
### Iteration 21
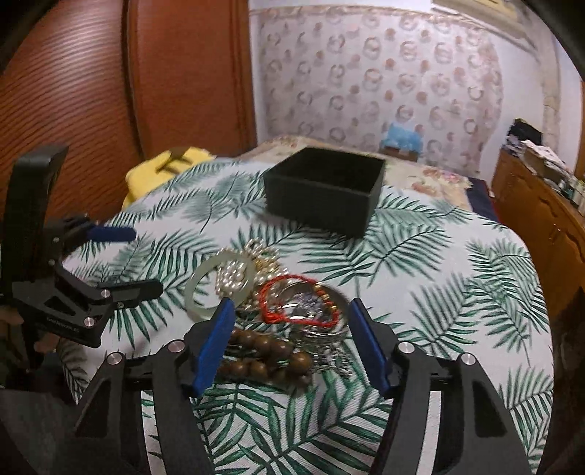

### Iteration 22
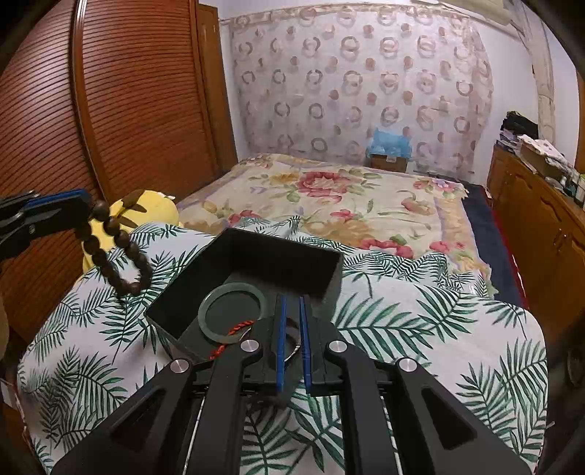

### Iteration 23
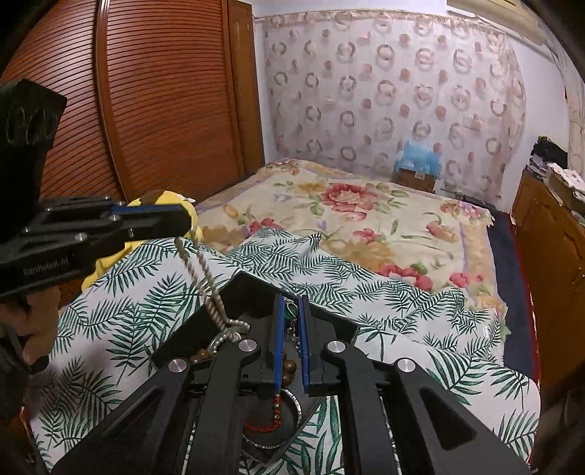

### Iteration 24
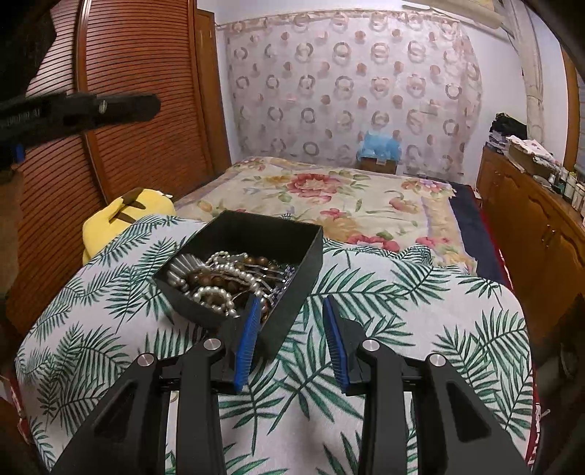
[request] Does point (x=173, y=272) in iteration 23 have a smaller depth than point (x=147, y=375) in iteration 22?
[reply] no
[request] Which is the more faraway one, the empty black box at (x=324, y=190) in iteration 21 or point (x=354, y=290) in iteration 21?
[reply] the empty black box at (x=324, y=190) in iteration 21
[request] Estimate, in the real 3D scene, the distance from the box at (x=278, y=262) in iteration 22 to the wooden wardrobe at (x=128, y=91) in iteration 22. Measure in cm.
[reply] 101.1cm
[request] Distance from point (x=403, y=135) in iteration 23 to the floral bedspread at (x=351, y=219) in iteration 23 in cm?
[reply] 121.6cm
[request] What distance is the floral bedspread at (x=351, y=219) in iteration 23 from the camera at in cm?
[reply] 88.2cm
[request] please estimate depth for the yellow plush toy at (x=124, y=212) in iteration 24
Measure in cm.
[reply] 58.7cm
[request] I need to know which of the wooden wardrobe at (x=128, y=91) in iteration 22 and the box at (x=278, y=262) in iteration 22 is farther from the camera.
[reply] the wooden wardrobe
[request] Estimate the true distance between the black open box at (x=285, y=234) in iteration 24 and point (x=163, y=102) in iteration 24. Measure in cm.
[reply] 109.8cm
